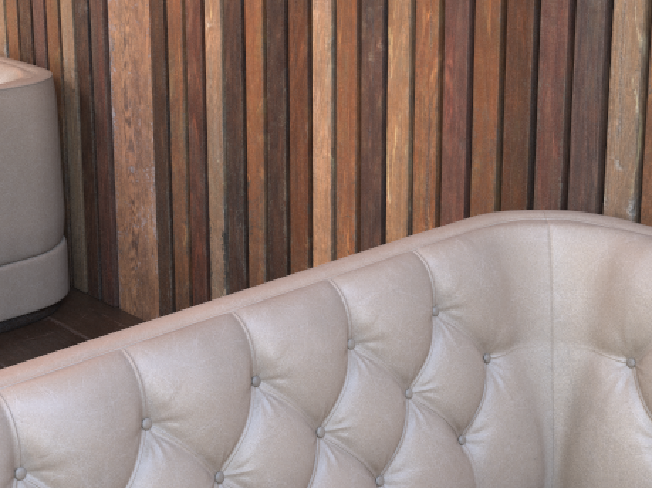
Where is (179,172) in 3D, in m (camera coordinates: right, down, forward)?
(-0.48, -0.23, 4.06)

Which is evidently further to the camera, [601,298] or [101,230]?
[101,230]

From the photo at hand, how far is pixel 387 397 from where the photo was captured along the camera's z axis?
95.6 inches

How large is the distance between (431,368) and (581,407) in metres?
0.38

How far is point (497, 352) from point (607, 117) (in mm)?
609

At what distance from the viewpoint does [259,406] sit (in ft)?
7.40

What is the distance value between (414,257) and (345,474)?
1.53 ft

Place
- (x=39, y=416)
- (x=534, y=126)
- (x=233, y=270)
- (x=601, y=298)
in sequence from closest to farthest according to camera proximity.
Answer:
(x=39, y=416) < (x=601, y=298) < (x=534, y=126) < (x=233, y=270)

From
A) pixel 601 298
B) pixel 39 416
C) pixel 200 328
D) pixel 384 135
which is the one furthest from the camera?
pixel 384 135

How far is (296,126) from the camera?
3.60m

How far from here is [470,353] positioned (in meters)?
2.59

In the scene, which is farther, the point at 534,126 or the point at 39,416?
the point at 534,126

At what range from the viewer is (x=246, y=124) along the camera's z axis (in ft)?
12.4

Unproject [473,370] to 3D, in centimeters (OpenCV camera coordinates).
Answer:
(30, 25, 259)

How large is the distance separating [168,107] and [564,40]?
159cm

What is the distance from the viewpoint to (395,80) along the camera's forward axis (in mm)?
3272

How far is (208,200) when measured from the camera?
13.1 ft

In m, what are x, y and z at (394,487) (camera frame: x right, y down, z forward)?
(0.13, 0.46, 2.47)

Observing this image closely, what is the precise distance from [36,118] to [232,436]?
228 centimetres

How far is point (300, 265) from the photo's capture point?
147 inches

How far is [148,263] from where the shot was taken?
171 inches

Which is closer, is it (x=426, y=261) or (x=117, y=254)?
(x=426, y=261)

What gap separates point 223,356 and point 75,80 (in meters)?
2.45
